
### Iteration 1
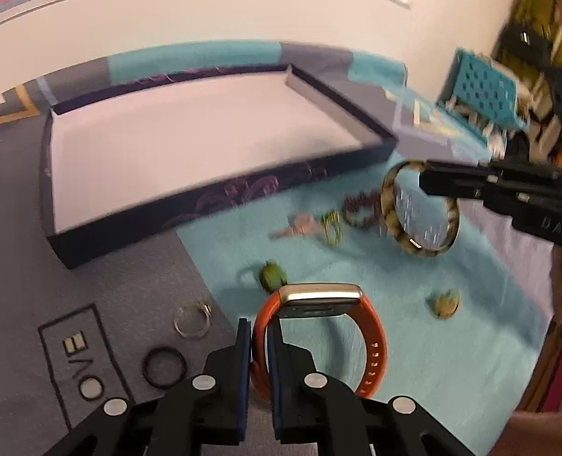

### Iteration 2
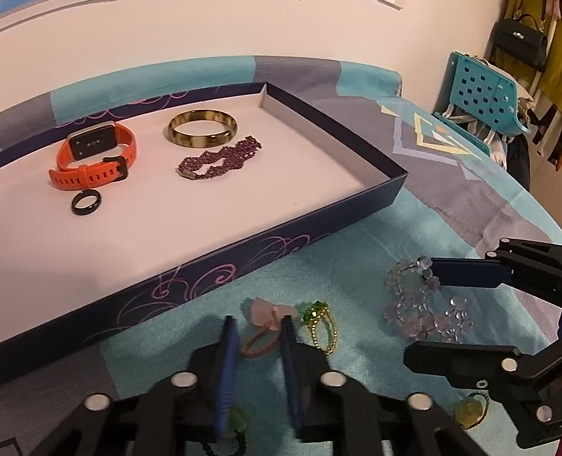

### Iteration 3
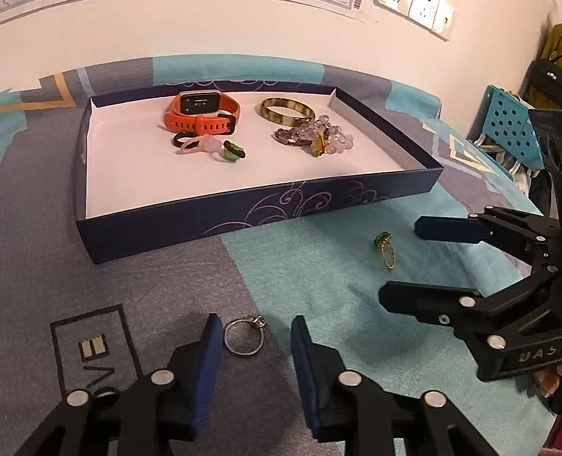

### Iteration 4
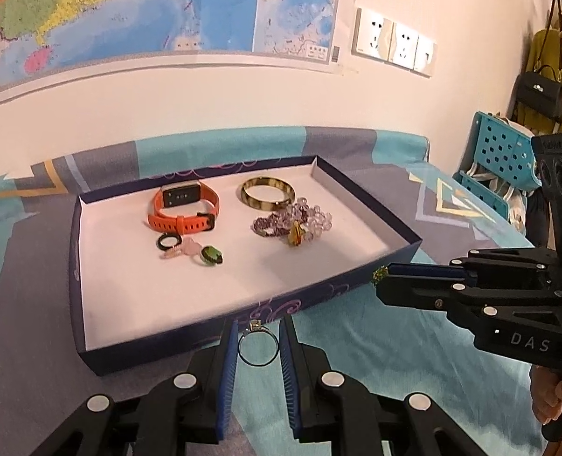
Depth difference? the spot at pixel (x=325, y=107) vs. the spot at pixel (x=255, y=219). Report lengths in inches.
By about 6.3 inches.

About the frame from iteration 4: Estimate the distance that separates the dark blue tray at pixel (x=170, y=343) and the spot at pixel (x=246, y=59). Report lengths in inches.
Straight line: 14.0 inches.

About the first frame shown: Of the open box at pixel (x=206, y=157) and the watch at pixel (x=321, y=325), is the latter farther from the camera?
No.

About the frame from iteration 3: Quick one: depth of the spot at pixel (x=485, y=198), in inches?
12.0 inches, roughly.

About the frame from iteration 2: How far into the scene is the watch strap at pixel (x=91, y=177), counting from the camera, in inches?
The depth is 6.4 inches.

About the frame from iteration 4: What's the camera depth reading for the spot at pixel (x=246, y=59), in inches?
13.4 inches or so.

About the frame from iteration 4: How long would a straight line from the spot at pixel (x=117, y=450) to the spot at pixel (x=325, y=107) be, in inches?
My estimate is 19.4 inches.

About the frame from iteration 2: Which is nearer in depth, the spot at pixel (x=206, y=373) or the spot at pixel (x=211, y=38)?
That would be the spot at pixel (x=206, y=373).

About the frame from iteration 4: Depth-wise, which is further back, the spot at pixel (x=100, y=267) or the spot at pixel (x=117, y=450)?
The spot at pixel (x=100, y=267) is farther.

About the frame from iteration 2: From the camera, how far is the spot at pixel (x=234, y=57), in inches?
Approximately 12.7 inches.

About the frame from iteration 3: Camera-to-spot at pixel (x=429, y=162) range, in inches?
10.1 inches from the camera.

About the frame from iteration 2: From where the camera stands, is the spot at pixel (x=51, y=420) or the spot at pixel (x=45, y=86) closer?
That would be the spot at pixel (x=51, y=420).

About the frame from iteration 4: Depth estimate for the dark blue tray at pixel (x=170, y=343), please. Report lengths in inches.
Somewhere near 6.0 inches.

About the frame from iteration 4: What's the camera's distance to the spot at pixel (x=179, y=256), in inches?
Estimated at 9.1 inches.

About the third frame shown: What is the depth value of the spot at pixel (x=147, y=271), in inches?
Around 5.3 inches.

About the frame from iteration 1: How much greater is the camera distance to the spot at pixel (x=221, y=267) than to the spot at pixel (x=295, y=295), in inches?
Just about 1.6 inches.

